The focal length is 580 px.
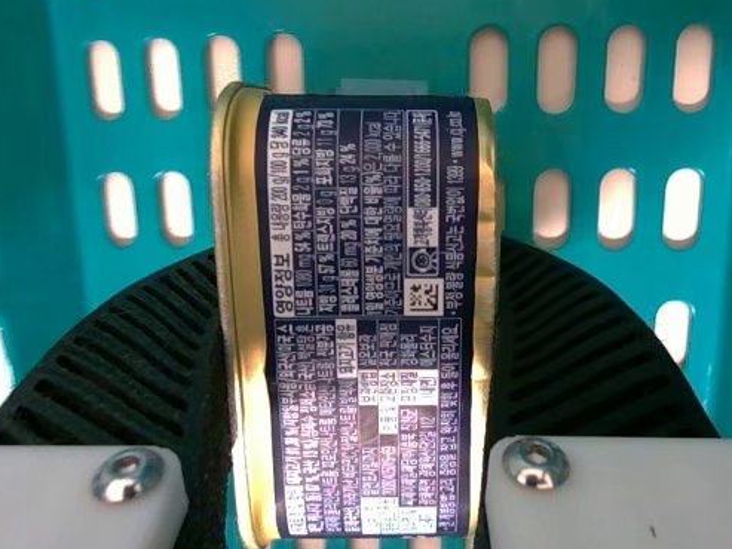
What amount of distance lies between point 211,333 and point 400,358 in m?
0.034

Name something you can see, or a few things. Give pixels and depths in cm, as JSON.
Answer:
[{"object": "can", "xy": [368, 319], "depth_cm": 10.5}]

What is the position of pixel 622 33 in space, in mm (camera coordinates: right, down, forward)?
(67, -63, 144)

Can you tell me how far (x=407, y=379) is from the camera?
108 mm

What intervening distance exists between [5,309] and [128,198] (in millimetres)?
44

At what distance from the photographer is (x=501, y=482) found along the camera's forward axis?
0.214 ft

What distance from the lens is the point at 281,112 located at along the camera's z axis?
0.326 feet

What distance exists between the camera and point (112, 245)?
180 millimetres

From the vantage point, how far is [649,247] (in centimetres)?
15.6

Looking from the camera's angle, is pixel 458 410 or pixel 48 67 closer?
pixel 458 410

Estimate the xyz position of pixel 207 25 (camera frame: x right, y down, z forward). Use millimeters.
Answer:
(-44, -69, 159)

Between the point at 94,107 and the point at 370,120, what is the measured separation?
10.9 cm

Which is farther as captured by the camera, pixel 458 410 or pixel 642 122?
pixel 642 122

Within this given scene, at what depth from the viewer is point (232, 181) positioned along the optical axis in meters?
0.100

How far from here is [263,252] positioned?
0.334 ft

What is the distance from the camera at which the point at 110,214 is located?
0.178 m

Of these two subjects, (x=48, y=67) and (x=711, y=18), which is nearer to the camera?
(x=711, y=18)

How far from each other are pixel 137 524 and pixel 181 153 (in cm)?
12.6
